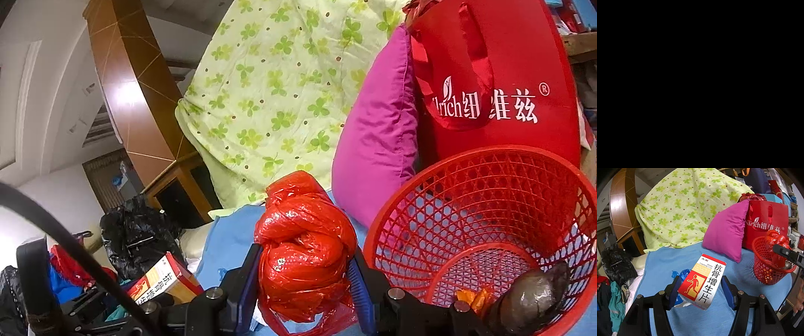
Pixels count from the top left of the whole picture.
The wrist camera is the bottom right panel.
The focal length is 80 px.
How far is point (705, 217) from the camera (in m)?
0.882
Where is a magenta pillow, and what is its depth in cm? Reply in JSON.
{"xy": [726, 234], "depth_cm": 42.0}
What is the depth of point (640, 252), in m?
0.859
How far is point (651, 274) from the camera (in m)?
0.537
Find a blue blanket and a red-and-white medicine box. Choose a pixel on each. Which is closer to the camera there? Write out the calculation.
Blue blanket: at (669, 258), depth ~ 63.7 cm
Red-and-white medicine box: at (702, 282), depth ~ 10.5 cm
Depths: 10.5 < 63.7
Answer: red-and-white medicine box
